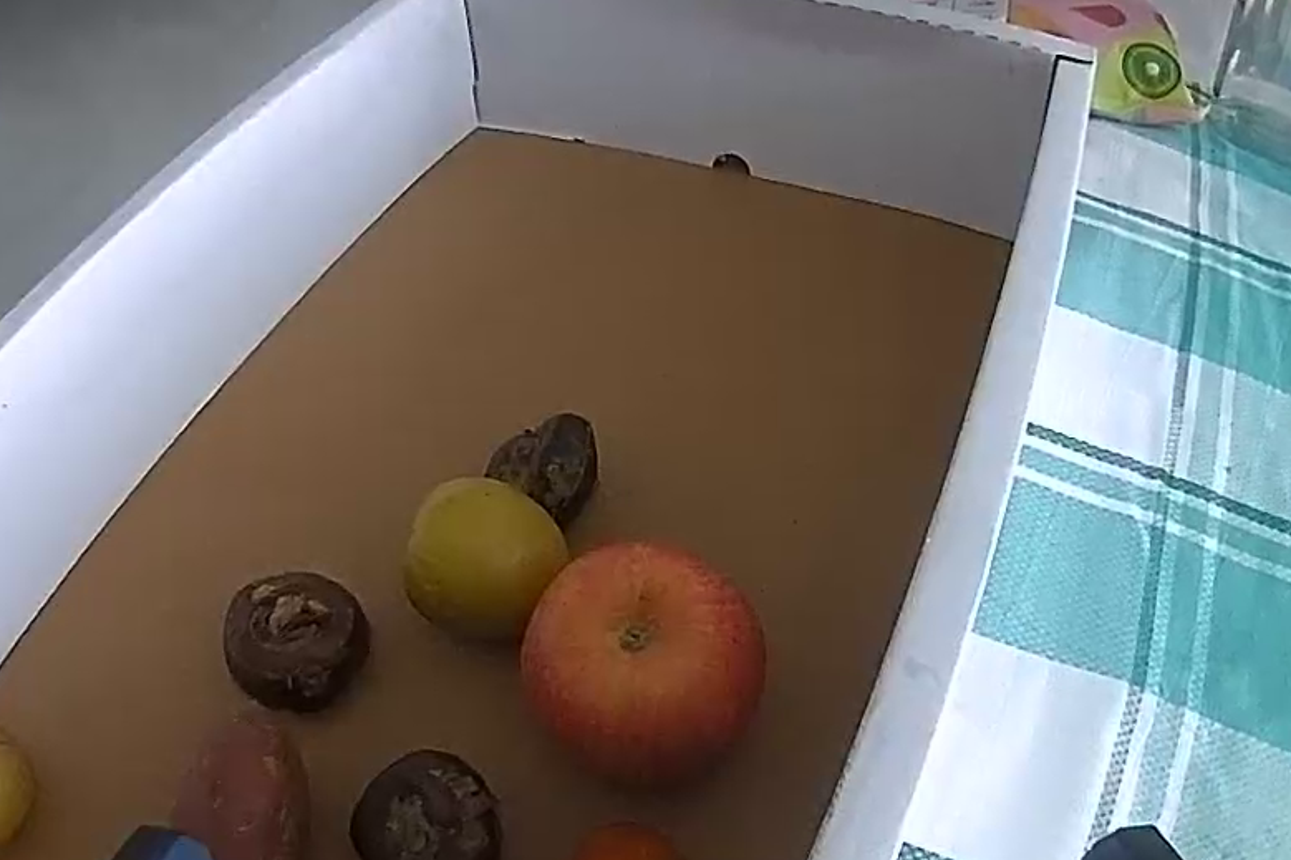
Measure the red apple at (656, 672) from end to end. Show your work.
Actual size ≈ 6.5 cm
Opposite edges: (558, 574), (731, 748)
Size in the image = √((731 − 558)² + (748 − 574)²) = 245 px
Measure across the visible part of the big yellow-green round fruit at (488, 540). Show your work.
Actual size ≈ 4.8 cm
Opposite edges: (436, 623), (520, 492)
Size in the image = √((520 − 436)² + (623 − 492)²) = 156 px
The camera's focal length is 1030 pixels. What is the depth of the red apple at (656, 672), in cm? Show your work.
Depth = focal length × actual size / size in the image = 1030 × 6.5 / 245 = 27.3 cm
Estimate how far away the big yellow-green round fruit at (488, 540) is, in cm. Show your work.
Depth = focal length × actual size / size in the image = 1030 × 4.8 / 156 = 31.7 cm
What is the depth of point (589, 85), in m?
0.463
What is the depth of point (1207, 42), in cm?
160.4
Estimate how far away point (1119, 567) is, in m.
0.331
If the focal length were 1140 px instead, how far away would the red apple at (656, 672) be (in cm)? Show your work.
Depth = focal length × actual size / size in the image = 1140 × 6.5 / 245 = 30.2 cm
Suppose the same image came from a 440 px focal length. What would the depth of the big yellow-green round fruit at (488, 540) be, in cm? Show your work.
Depth = focal length × actual size / size in the image = 440 × 4.8 / 156 = 13.5 cm
